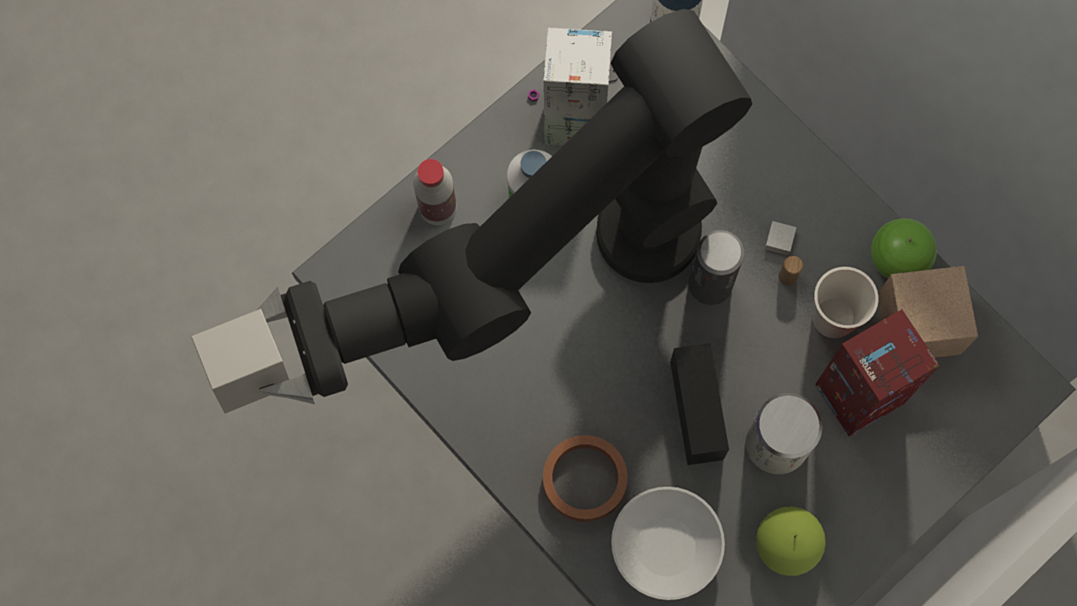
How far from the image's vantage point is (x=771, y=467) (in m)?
1.922

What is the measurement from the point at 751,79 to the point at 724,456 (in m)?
0.483

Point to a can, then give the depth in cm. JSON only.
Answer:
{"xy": [715, 267], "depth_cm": 188.4}

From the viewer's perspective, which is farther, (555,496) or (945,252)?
(945,252)

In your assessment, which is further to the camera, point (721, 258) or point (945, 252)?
point (945, 252)

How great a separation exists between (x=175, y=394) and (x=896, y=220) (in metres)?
1.325

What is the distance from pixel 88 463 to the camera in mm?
2754

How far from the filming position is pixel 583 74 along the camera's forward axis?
6.170ft

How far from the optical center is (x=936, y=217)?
2483 millimetres

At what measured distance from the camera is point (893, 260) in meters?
1.961

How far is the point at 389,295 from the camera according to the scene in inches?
65.14

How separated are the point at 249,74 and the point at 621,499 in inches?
51.97

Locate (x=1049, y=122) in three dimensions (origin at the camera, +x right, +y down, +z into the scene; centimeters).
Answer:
(61.7, -21.8, 202.6)

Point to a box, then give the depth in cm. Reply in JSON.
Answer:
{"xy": [876, 372], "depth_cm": 178.8}

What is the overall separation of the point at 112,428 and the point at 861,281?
1.379 metres

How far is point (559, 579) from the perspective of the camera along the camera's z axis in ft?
8.843

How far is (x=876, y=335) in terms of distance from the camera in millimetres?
1799

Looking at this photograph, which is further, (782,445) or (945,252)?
(945,252)

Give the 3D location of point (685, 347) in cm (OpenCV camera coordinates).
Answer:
(16.8, 5.2, 192.8)
